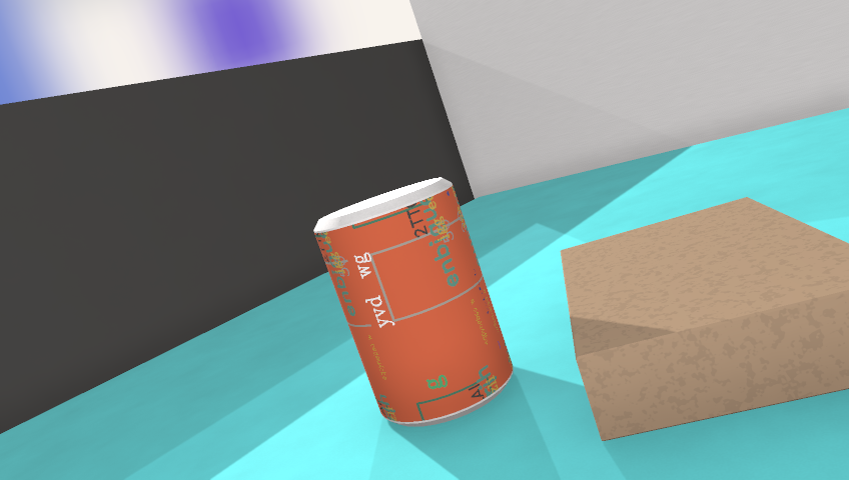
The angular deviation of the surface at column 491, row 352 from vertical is 0°.
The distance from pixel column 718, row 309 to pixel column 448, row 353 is 119 millimetres.
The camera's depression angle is 8°.
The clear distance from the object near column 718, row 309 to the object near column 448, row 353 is 37 millimetres.
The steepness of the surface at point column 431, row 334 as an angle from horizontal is 90°.
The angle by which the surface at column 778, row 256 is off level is 0°.
